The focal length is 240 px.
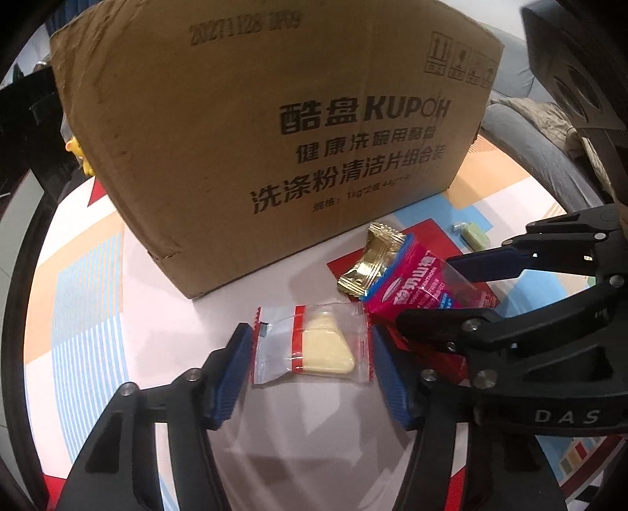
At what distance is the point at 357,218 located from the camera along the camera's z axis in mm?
151

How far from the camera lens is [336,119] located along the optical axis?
82 mm

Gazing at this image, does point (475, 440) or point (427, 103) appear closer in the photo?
point (475, 440)

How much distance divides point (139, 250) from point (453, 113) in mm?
239

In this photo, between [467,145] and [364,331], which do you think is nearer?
[364,331]

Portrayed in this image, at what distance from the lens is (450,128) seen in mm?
116

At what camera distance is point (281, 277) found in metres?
0.142

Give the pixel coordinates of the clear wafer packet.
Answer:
(310,346)

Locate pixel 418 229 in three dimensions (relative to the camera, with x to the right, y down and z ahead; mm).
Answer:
(79, -28, 164)

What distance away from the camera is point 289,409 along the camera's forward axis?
102 millimetres

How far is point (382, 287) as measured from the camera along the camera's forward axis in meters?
0.117

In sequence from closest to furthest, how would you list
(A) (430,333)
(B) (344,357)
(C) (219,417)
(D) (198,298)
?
1. (C) (219,417)
2. (A) (430,333)
3. (B) (344,357)
4. (D) (198,298)

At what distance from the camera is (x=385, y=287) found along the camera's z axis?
0.116 meters

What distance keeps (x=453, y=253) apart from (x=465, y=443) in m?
0.128

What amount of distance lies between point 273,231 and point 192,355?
0.081 metres

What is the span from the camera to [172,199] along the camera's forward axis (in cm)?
7.4

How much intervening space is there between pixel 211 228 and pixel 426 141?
0.416 feet

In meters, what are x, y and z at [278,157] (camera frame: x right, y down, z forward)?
(-0.012, -0.042, 0.085)
